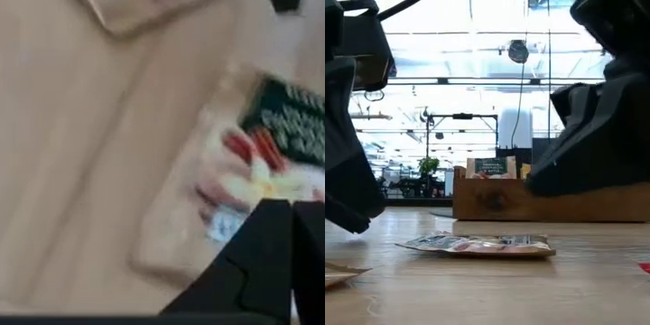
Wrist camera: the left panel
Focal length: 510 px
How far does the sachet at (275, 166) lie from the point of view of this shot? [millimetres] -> 150 millimetres
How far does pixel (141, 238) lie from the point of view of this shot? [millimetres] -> 136 millimetres
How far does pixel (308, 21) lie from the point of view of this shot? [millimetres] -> 187 millimetres
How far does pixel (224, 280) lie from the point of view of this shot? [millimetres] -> 69 millimetres
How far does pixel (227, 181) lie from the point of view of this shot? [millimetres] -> 147 millimetres
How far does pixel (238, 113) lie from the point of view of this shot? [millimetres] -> 160 millimetres
